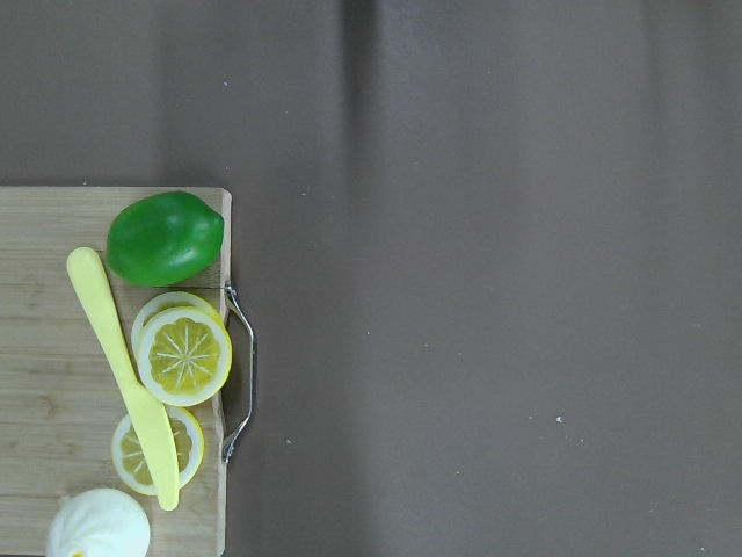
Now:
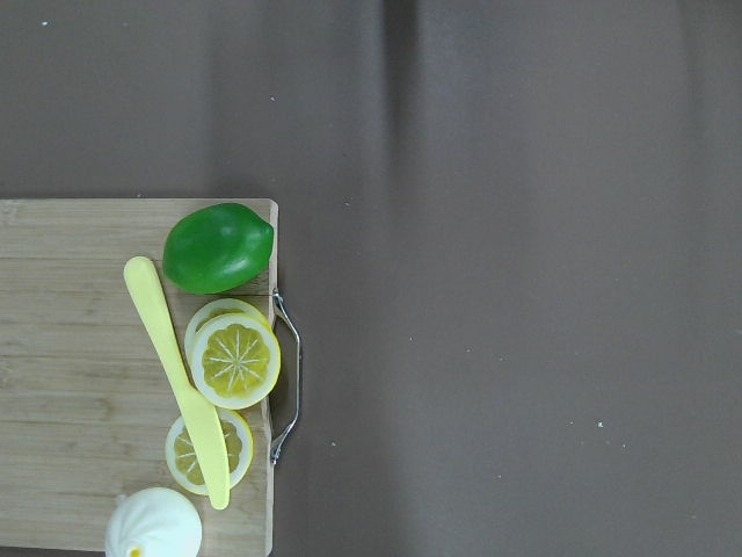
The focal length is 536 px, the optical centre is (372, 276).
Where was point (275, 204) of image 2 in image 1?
[228, 194]
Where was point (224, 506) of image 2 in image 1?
[173, 507]
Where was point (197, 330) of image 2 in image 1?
[145, 324]
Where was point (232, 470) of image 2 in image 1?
[182, 469]
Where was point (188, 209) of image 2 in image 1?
[134, 198]
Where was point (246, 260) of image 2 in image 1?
[193, 251]
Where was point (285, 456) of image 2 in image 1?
[238, 454]
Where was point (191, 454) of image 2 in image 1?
[139, 453]
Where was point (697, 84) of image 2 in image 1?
[658, 75]
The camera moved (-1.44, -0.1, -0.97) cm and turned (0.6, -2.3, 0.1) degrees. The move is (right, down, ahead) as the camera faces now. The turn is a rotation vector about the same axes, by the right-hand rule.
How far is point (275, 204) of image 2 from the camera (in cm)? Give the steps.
Same point in image 1: (228, 194)
Lens distortion: small
With the camera's turn undone = (228, 194) rotated by (-0.6, 2.3, -0.1) degrees = (251, 201)
Parallax in x = 251 − 275 = -24 px
Pixels from centre = 251 − 372 = -121 px
Depth = (focal length × move right − pixels from centre × move ahead) ÷ parallax = (536 × (-1.44) − (-121) × (-0.97)) ÷ (-24) = (-771.84 − 117.37) ÷ (-24) = -889.21 ÷ (-24) = 37.1 cm
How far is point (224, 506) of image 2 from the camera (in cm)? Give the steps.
Same point in image 1: (173, 507)
Lens distortion: small
With the camera's turn undone = (173, 507) rotated by (-0.6, 2.3, -0.1) degrees = (197, 511)
Parallax in x = 197 − 224 = -27 px
Pixels from centre = 197 − 372 = -175 px
Depth = (focal length × move right − pixels from centre × move ahead) ÷ parallax = (536 × (-1.44) − (-175) × (-0.97)) ÷ (-27) = (-771.84 − 169.75) ÷ (-27) = -941.59 ÷ (-27) = 34.9 cm
